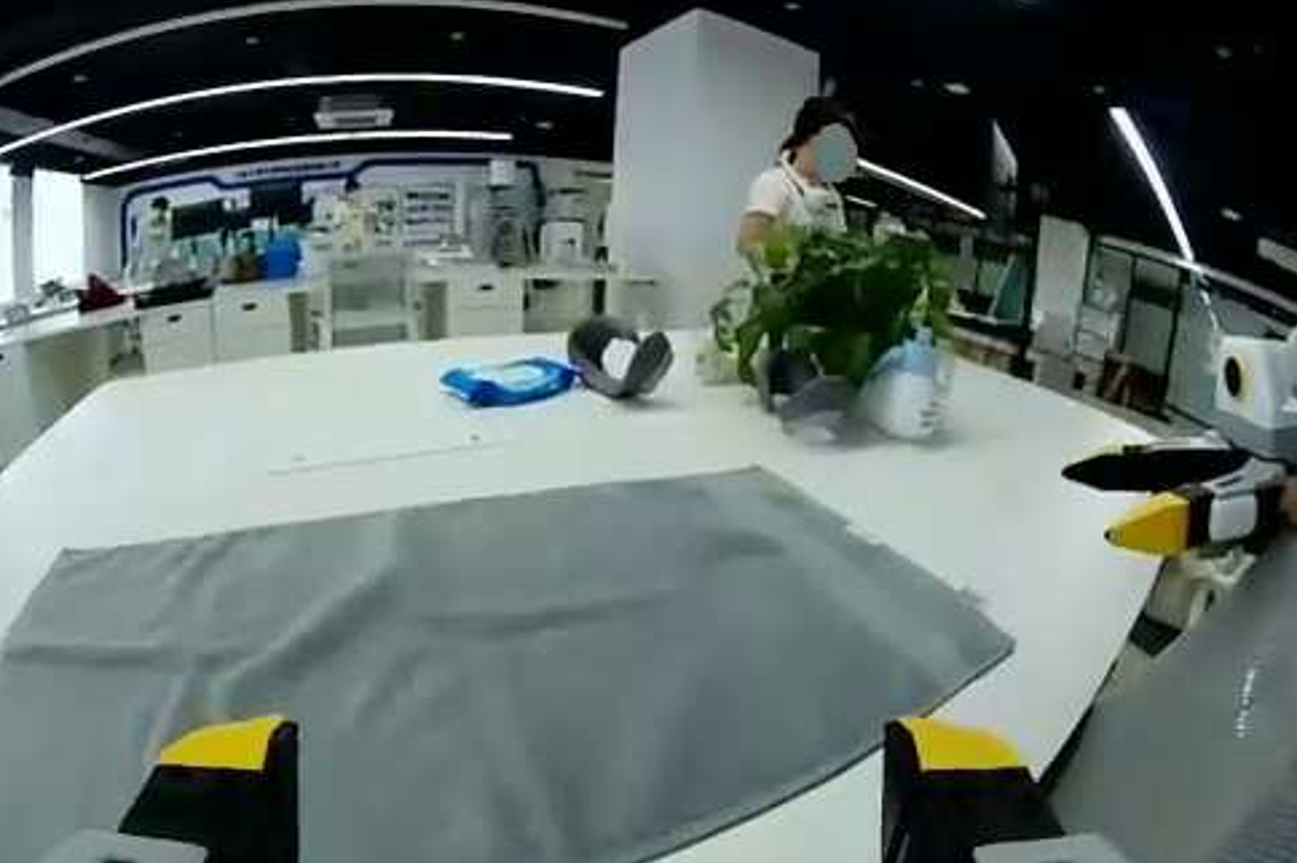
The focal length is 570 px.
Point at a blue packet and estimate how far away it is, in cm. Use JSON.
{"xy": [515, 381], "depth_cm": 76.6}
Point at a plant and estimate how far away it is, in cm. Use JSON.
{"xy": [837, 298], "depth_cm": 71.1}
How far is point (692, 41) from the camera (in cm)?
282.1
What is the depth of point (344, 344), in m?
2.47
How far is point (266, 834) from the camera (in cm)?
6.2
